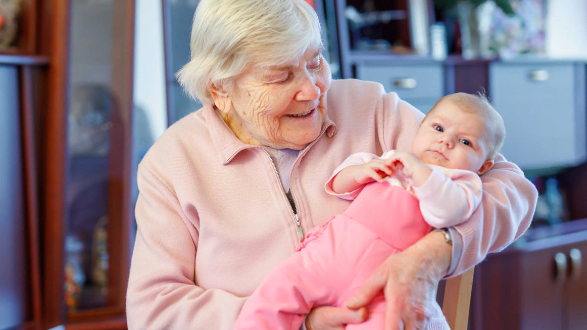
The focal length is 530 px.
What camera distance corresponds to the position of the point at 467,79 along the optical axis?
2.99m

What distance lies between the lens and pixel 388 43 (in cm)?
316

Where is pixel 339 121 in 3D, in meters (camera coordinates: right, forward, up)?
(0.13, 1.45, 0.12)

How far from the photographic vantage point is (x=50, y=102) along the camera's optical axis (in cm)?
226

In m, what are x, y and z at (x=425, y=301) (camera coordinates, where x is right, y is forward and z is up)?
(0.28, 1.12, -0.29)

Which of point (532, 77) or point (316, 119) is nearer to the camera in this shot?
point (316, 119)

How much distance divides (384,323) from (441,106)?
51 cm

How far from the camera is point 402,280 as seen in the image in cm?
109

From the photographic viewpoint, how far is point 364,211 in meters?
1.18

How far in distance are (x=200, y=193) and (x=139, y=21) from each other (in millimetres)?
1323

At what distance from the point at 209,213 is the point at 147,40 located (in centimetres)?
135

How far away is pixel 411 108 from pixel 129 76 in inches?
53.4

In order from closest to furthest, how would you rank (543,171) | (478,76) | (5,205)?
1. (5,205)
2. (478,76)
3. (543,171)

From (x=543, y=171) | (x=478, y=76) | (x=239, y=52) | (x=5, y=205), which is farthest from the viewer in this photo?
(x=543, y=171)

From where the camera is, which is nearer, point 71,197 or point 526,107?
point 71,197

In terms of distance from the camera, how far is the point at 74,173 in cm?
230

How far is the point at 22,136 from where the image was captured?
2.21 meters

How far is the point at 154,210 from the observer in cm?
138

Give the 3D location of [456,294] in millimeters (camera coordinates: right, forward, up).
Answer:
(400, 1307, -319)

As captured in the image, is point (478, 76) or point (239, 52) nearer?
point (239, 52)

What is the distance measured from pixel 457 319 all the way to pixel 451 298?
0.05m

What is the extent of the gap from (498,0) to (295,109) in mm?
2181

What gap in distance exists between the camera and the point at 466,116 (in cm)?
119
